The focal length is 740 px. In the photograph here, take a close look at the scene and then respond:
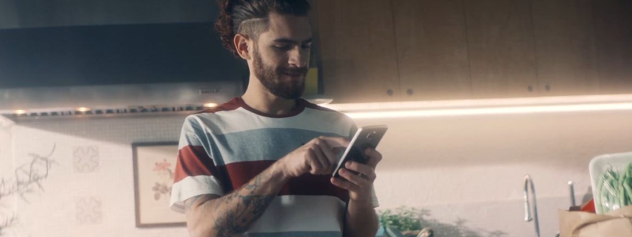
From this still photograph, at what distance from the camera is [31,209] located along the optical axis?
3191 mm

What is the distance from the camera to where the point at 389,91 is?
3.07 m

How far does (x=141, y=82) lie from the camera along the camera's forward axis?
2.90 m

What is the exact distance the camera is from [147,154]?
129 inches

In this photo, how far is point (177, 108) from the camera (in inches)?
127

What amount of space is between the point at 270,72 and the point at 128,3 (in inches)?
78.8

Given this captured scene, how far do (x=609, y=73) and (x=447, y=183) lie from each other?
0.87 metres

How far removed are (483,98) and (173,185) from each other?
2117mm

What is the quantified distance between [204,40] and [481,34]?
119cm

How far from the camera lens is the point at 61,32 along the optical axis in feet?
9.88

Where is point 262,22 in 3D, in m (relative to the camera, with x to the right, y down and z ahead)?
(-0.10, -0.17, 1.33)

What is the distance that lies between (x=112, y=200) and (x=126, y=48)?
2.32ft

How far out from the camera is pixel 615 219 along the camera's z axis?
5.04 feet

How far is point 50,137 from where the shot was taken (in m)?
3.24

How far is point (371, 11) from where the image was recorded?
3120 mm

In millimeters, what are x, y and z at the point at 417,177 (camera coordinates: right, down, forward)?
(472, 274, 3462)

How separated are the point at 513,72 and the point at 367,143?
7.07ft

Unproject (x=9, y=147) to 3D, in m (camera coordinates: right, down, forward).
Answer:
(-1.36, 0.13, 3.23)
